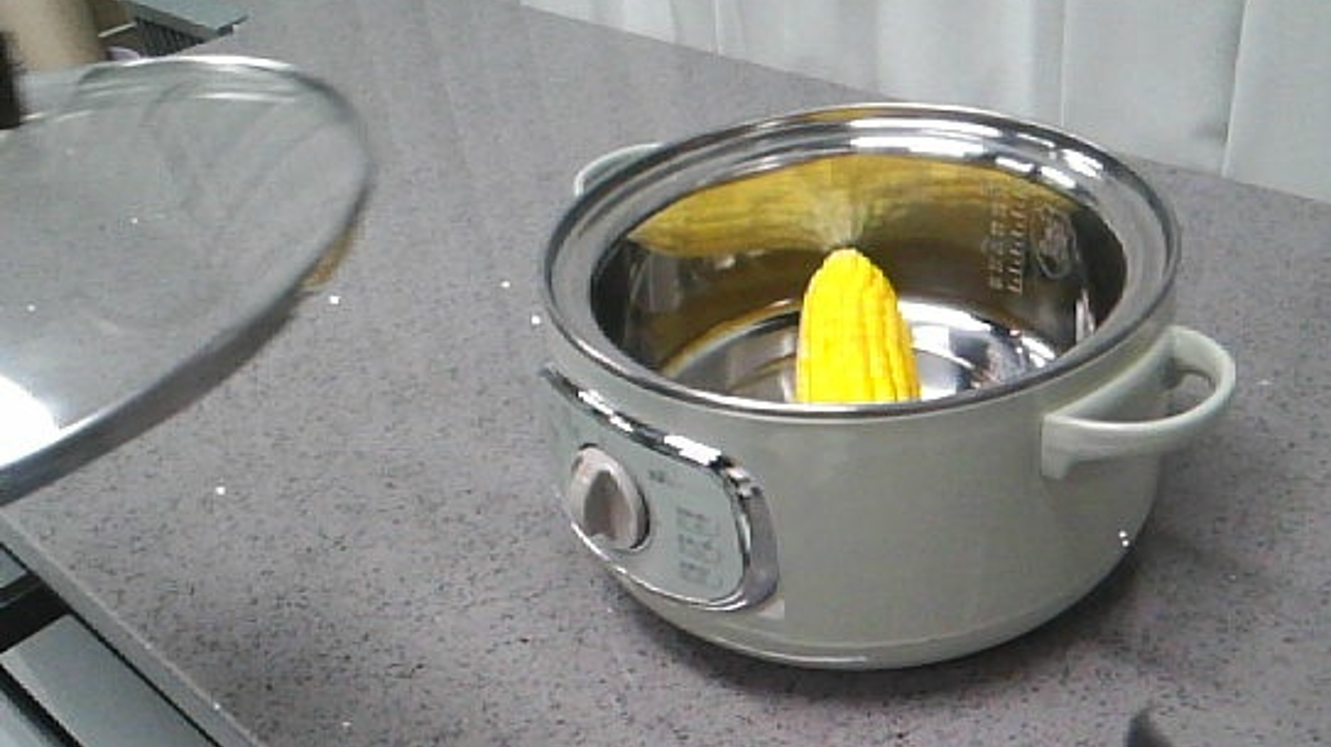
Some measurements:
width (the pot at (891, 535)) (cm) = 22.4
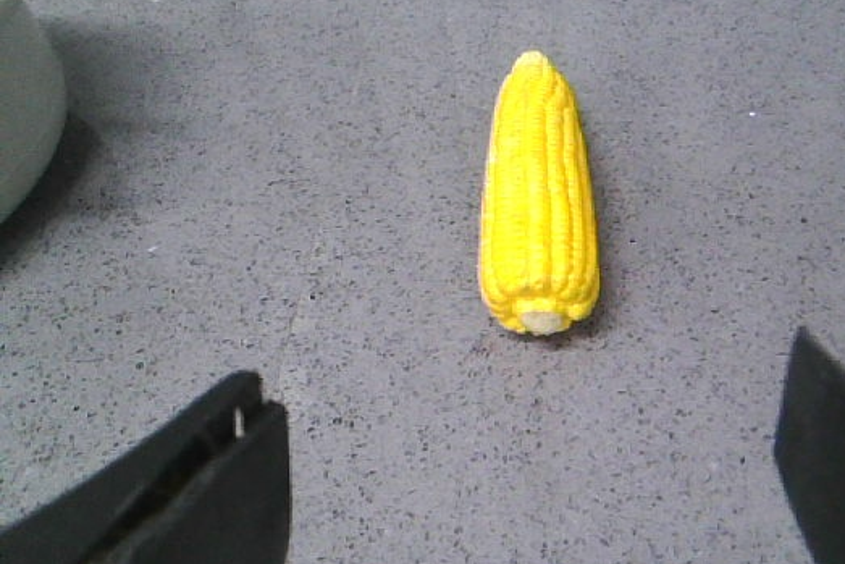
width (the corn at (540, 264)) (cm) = 4.8
